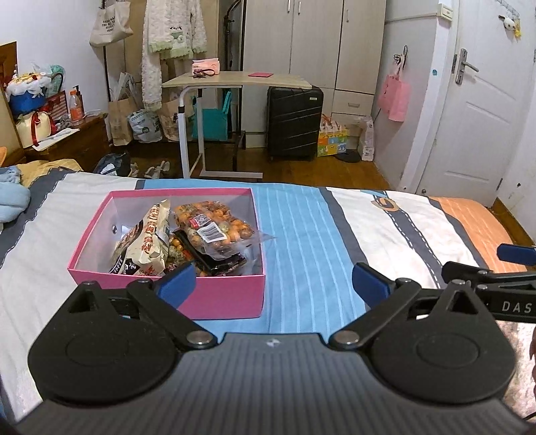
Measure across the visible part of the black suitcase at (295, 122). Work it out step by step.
Physical size ~ 36.2 cm
Edge pixels: (266, 121), (320, 123)
Size in pixels = sqrt((320 - 266)**2 + (123 - 121)**2) = 54 px
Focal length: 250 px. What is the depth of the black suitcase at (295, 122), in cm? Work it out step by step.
Distance from the camera = focal length * physical size / size in pixels = 250 * 36.2 / 54 = 167.6 cm
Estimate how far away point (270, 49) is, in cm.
147.0
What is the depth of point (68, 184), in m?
0.61
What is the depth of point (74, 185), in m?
0.61
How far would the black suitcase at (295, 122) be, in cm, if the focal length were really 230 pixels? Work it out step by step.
Distance from the camera = focal length * physical size / size in pixels = 230 * 36.2 / 54 = 154.2 cm
